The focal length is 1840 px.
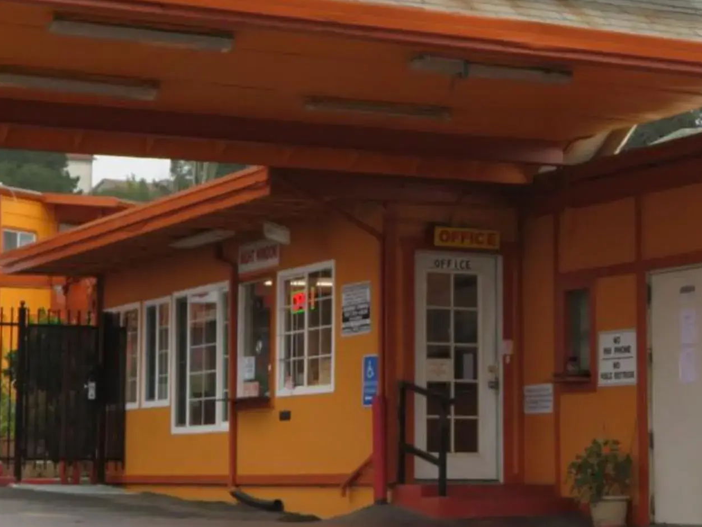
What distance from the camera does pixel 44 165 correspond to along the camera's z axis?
6451 cm

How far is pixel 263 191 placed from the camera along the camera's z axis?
17670 millimetres

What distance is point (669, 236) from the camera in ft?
51.4

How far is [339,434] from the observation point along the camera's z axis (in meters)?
18.7

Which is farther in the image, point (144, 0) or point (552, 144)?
point (552, 144)

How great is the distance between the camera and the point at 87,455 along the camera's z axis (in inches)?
1007

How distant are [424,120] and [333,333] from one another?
3850mm

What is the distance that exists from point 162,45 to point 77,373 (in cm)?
1339

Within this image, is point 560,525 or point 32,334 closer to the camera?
point 560,525

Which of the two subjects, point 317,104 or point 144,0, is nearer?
point 144,0

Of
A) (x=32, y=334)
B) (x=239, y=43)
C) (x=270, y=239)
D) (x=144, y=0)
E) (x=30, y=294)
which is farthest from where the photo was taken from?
(x=30, y=294)

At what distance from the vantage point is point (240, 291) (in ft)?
69.7

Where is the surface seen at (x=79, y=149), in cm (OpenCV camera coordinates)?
(-232, -97, 1578)

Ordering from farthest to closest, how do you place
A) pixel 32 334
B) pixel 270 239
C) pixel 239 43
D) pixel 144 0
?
1. pixel 32 334
2. pixel 270 239
3. pixel 239 43
4. pixel 144 0

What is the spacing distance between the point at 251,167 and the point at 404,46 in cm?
619

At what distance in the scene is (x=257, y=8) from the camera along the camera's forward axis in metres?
11.2

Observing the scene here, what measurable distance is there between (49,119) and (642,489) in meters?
5.93

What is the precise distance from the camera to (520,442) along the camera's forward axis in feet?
58.2

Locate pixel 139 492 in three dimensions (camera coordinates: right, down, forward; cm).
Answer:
(-268, 291, 2376)

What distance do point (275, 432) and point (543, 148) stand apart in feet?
16.5

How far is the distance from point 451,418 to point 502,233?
1.87m

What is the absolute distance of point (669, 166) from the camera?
51.4 ft

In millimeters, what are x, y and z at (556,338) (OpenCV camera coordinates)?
(1923, 704, 17189)
